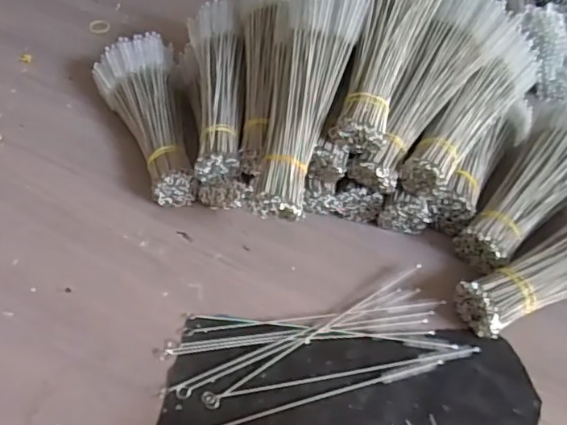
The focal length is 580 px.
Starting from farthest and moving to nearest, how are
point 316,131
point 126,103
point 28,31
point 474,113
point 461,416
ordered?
point 28,31, point 126,103, point 474,113, point 316,131, point 461,416

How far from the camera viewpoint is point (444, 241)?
59.9 cm

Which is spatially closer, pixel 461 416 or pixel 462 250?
pixel 461 416

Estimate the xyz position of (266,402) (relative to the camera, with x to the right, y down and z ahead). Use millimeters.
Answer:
(-14, 152, 468)

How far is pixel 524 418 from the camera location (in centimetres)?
47.1

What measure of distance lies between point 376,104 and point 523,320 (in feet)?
0.77

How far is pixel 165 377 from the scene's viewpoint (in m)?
0.48

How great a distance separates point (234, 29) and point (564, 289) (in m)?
0.43

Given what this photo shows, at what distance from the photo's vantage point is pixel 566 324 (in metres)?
0.53

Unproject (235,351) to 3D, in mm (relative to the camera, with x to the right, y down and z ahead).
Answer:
(-41, 118, 499)

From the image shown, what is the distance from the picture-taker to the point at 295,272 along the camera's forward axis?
0.57m

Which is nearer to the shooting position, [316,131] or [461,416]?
[461,416]

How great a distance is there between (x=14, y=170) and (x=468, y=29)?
51.3 cm

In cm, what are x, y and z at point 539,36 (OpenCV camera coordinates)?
(32.6, -22.5, 73.9)

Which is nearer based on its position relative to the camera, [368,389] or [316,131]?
[368,389]

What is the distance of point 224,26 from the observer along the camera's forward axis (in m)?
0.65

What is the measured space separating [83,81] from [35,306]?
0.36 m

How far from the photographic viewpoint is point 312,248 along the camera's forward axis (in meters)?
0.59

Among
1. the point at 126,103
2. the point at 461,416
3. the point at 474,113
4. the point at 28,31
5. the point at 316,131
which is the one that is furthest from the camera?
the point at 28,31

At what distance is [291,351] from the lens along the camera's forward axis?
1.628ft

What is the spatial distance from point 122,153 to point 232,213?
0.16 metres

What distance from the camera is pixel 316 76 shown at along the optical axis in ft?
1.80

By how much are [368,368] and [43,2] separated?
781 mm
